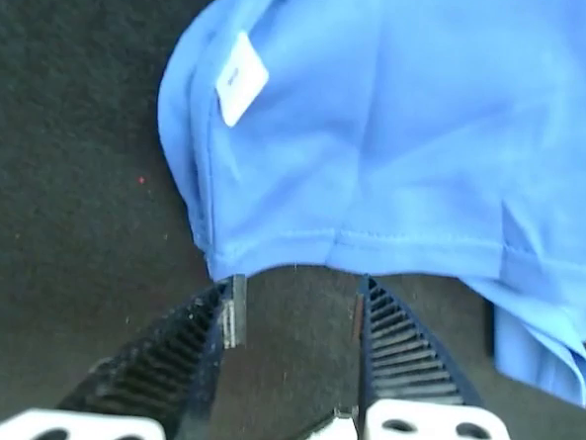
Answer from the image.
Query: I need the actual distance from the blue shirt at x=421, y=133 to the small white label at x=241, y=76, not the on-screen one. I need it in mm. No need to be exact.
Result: 68 millimeters
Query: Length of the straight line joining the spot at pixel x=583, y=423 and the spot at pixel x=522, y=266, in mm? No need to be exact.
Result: 103 millimeters
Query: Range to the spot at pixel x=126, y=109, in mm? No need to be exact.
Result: 145 millimeters
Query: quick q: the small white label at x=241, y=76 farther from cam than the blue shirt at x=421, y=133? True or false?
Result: false
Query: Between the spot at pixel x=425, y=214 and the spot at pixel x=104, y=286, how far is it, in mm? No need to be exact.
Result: 127 millimeters
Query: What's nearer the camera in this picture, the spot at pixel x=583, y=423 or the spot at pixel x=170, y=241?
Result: the spot at pixel x=170, y=241
